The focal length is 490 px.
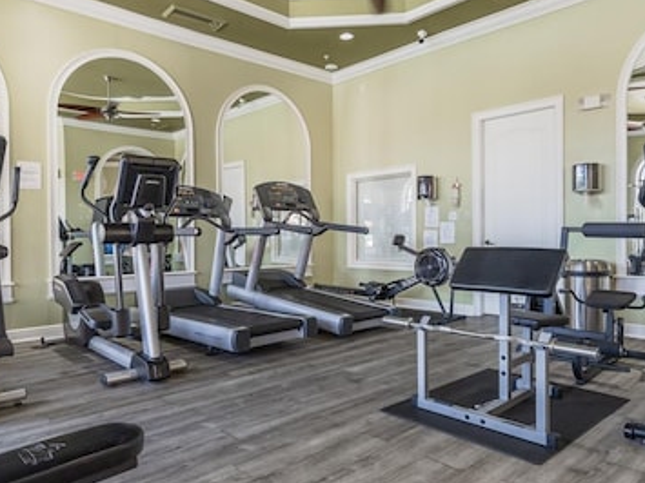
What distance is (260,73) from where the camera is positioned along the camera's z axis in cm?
708

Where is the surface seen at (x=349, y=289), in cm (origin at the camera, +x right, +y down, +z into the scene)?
(38, 67, 680)

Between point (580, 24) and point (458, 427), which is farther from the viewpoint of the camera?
point (580, 24)

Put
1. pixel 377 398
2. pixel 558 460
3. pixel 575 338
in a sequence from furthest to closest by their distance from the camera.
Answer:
1. pixel 575 338
2. pixel 377 398
3. pixel 558 460

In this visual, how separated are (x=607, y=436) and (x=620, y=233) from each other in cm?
109

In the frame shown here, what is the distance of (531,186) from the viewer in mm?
5748

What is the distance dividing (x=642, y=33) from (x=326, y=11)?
3466mm

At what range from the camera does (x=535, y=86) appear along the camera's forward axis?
565 cm

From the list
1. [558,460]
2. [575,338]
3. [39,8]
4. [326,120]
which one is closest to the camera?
[558,460]

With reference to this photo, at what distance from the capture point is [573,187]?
5.29 m

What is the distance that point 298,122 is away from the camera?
776cm

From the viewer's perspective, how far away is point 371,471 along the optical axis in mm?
2219

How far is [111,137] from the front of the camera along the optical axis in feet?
21.0

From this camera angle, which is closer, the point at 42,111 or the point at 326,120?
the point at 42,111

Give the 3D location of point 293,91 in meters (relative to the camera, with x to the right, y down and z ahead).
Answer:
(-0.45, -2.31, 7.54)

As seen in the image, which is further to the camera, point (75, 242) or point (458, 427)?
point (75, 242)

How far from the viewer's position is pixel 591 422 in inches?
109

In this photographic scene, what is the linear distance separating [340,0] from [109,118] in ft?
10.8

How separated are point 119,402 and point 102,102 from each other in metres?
4.31

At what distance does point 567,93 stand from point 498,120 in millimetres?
859

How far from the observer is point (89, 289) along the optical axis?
4865mm

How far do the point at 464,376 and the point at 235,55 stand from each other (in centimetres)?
524

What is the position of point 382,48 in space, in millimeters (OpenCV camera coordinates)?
(851, -2744, 6941)
